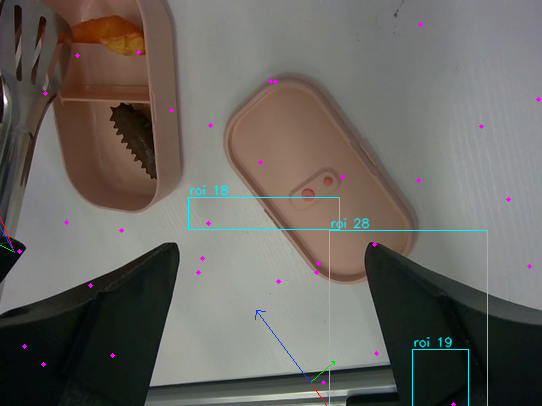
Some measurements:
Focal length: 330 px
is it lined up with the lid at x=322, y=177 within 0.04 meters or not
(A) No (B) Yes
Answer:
(A) No
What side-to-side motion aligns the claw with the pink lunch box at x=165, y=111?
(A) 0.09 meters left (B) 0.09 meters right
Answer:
(A) 0.09 meters left
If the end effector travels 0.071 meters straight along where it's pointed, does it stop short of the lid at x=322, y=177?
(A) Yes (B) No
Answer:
(A) Yes
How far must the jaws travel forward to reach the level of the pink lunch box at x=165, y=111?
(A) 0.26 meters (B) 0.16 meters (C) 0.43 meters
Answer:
(B) 0.16 meters
